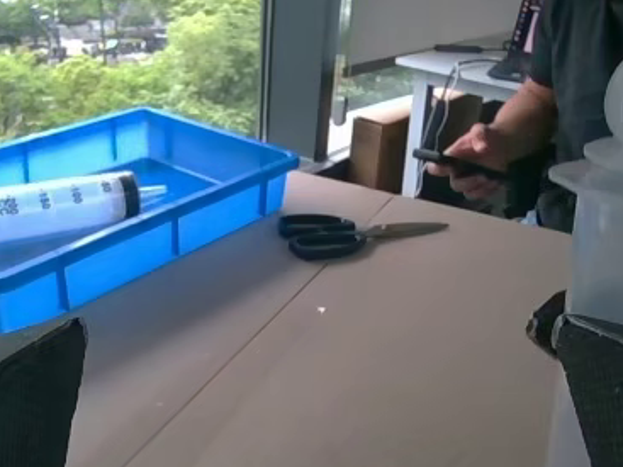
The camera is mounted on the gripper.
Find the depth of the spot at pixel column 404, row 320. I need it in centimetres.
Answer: Around 49.9 centimetres.
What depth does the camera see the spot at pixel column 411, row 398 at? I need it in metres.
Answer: Around 0.409 metres.
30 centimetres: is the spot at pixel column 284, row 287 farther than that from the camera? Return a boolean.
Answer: True
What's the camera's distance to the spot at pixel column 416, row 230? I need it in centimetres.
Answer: Around 65.0 centimetres.
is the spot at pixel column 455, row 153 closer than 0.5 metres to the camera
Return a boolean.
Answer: False
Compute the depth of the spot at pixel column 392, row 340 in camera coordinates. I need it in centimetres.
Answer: Around 46.9 centimetres.
